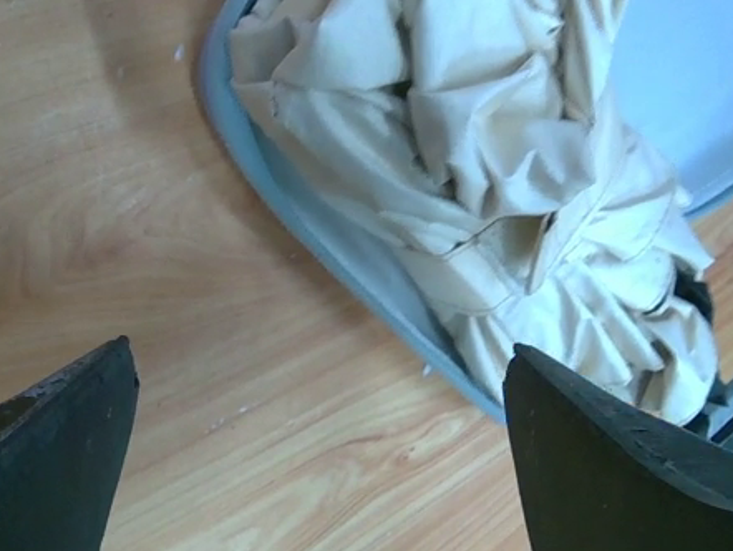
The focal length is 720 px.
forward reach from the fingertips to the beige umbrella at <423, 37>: 3.1 cm
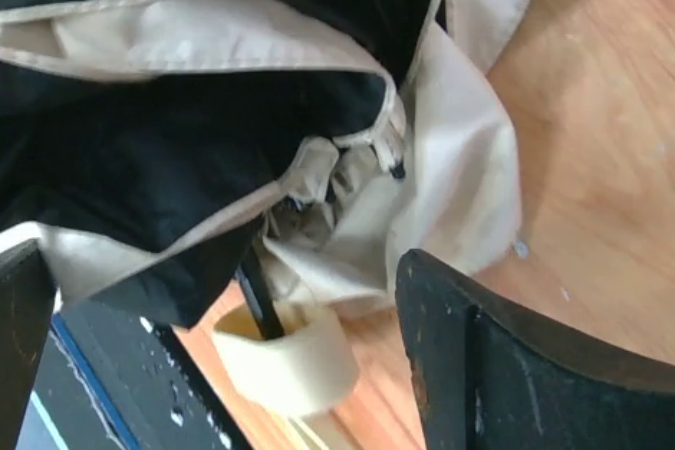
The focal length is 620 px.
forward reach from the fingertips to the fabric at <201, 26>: 1.2 cm
